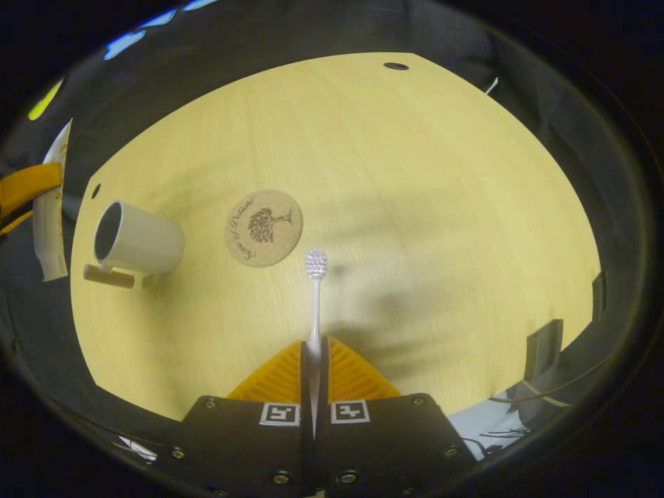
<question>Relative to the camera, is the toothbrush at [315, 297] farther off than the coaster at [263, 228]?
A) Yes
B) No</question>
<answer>B</answer>
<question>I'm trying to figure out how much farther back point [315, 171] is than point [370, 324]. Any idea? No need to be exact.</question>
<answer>2 in</answer>
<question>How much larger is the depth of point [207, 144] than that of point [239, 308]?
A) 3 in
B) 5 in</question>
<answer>A</answer>
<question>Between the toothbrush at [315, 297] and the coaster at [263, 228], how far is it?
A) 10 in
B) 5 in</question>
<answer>B</answer>
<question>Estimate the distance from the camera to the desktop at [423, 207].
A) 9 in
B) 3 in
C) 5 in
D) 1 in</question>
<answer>A</answer>
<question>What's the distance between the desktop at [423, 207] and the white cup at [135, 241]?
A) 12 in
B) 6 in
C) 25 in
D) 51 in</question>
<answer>A</answer>
